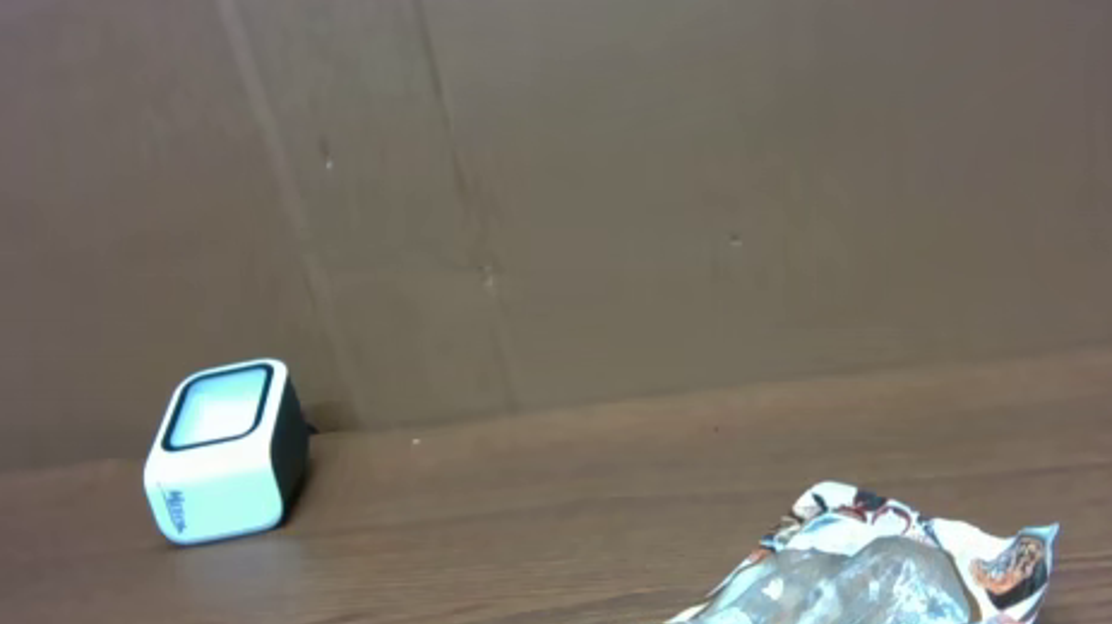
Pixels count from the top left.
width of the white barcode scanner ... 0.114 metres.
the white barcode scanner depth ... 0.524 metres.
